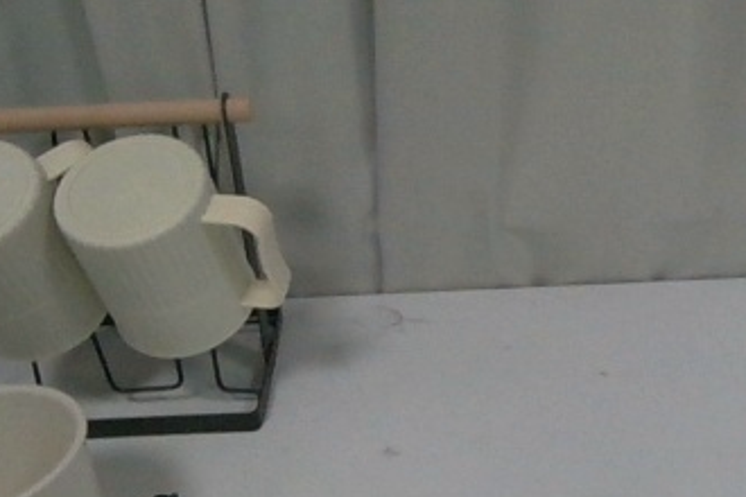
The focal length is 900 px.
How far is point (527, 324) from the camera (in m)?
0.617
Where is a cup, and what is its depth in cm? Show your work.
Position in the image: (148, 224)
Opposite edges: (118, 141), (230, 335)
Size in pixels = √((230 − 118)² + (335 − 141)²) = 224 px
Physical size ≈ 11.7 cm
Depth = focal length × physical size ÷ size in pixels = 900 × 11.7 ÷ 224 = 47.0 cm
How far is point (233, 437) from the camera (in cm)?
52.1
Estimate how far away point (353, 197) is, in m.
0.598
